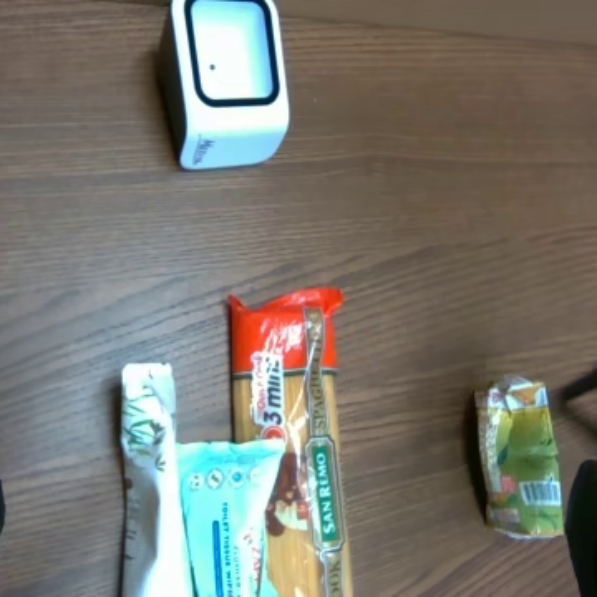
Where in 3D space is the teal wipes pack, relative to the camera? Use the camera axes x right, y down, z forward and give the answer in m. (-0.033, 0.120, 0.376)
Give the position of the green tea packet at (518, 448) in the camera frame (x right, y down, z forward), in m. (0.203, 0.125, 0.449)
